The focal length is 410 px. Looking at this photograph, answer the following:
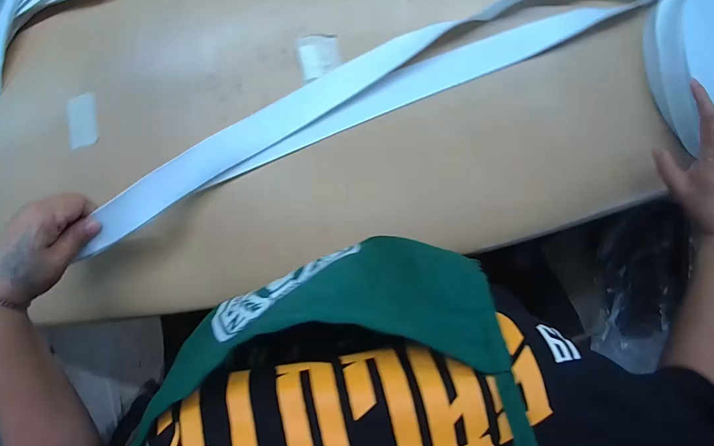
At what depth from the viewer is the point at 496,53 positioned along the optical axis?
0.332 m

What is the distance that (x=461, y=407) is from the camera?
0.178m

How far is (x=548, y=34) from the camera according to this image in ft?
1.079

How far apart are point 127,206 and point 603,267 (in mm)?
639

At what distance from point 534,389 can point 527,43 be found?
296mm

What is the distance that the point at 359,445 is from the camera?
17.2 centimetres

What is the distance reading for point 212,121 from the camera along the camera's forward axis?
33.7 centimetres

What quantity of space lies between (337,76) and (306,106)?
3.8 centimetres

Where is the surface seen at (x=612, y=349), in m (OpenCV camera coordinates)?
(0.415, 0.211, 0.541)

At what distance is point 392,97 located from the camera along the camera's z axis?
33.0 centimetres

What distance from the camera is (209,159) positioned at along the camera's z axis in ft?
1.032

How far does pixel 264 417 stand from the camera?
0.584 ft

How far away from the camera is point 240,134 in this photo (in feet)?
1.044

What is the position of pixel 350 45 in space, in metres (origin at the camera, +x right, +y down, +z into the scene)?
(-0.003, -0.155, 0.334)

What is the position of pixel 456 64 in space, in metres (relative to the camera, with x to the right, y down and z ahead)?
(0.091, -0.136, 0.333)

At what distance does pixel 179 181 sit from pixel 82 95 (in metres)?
0.157
